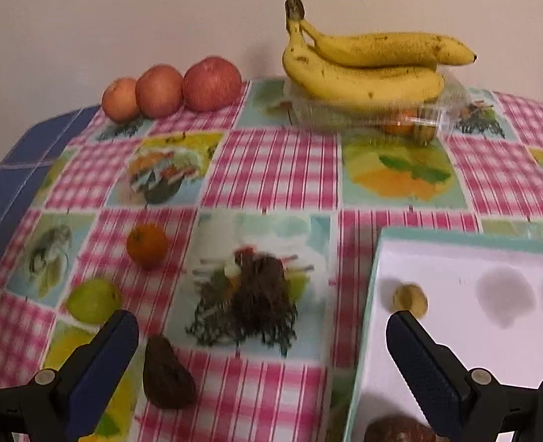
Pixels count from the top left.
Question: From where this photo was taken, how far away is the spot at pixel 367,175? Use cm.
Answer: 25.8

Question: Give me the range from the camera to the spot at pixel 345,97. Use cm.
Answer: 24.8

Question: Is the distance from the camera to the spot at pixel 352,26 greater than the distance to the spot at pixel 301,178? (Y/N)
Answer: Y.

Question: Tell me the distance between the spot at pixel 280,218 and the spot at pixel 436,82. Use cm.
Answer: 21.0

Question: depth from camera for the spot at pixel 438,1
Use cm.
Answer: 26.8

